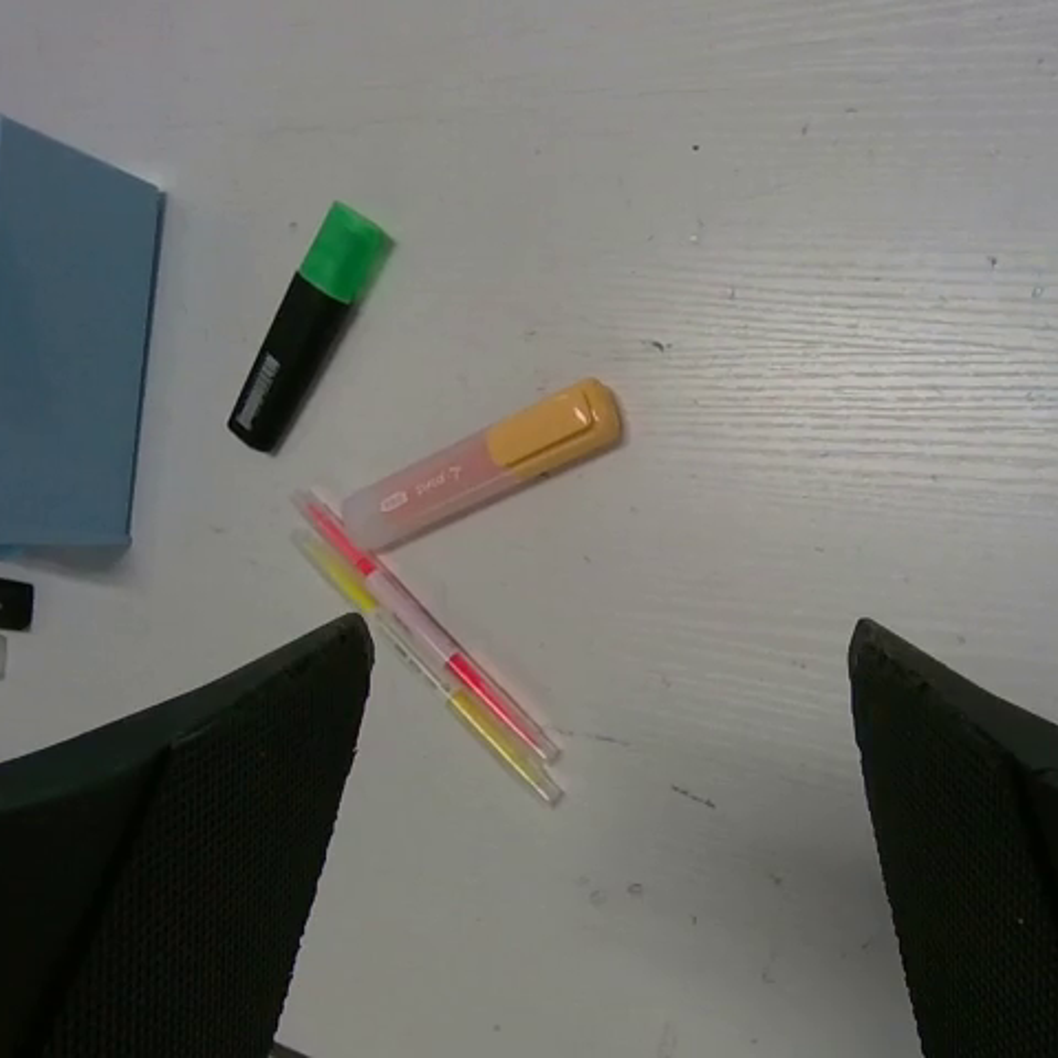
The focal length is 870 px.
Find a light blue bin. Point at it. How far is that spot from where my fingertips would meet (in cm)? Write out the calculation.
Where the fingertips would meet: at (607, 638), depth ≈ 14.9 cm
Light blue bin: at (49, 232), depth ≈ 34.6 cm
Ahead = object depth − fingertip depth = 34.6 − 14.9 = 19.7 cm
Right of the fingertips ≈ -23.5 cm
Down from the fingertips ≈ -14.2 cm
Straight-line distance = √(ahead² + right² + down²) = √(19.7² + (-23.5)² + (-14.2)²) = 33.8 cm
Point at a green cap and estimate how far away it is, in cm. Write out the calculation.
Pixel: (347, 252)
Edges: (325, 291), (365, 218)
Size in pixels = √((365 − 325)² + (291 − 218)²) = 83 px
Actual size ≈ 3.2 cm
Depth = focal length × actual size ÷ size in pixels = 870 × 3.2 ÷ 83 = 33.5 cm
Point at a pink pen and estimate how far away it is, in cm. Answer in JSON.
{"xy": [419, 627], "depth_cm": 32.9}
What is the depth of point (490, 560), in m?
0.322
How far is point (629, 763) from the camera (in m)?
0.299
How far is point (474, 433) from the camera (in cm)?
31.6
